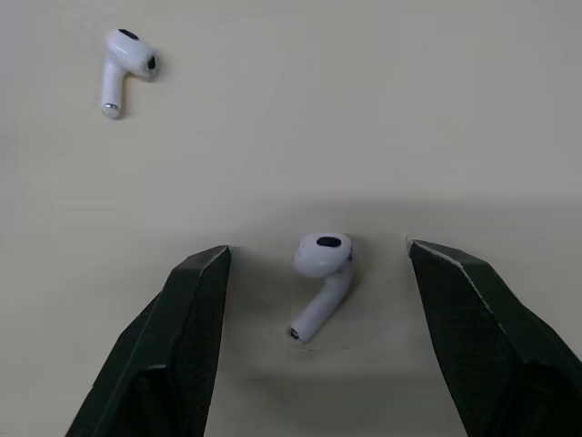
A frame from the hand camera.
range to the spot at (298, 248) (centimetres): 9
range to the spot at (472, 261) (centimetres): 8
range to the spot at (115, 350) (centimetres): 6
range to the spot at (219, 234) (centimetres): 10
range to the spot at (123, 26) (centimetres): 11
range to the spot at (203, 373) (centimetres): 7
